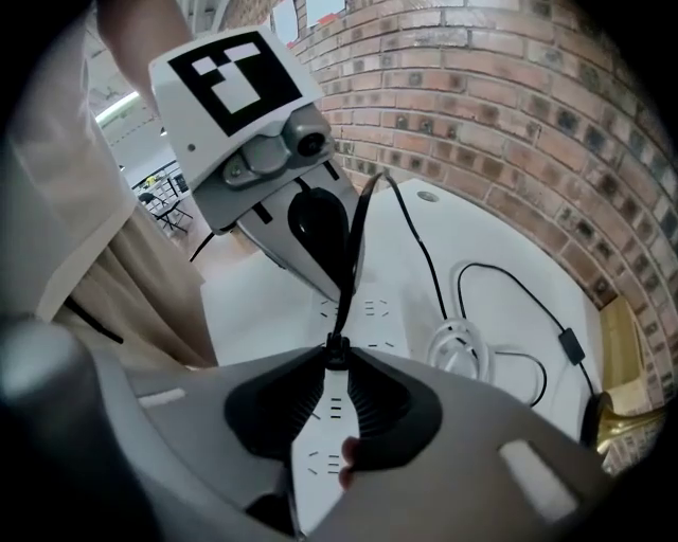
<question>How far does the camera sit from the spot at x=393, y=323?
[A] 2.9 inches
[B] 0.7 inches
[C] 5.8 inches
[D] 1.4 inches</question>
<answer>[C]</answer>
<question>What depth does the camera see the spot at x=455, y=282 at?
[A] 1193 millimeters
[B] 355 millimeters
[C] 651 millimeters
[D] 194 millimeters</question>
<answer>[D]</answer>
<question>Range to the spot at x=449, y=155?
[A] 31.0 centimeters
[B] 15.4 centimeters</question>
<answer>[A]</answer>
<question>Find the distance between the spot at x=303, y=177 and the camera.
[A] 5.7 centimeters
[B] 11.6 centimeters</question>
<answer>[B]</answer>
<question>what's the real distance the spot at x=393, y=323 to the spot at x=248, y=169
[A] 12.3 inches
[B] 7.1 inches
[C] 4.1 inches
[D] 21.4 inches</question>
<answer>[B]</answer>
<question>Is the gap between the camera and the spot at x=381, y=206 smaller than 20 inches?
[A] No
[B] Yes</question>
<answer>[B]</answer>
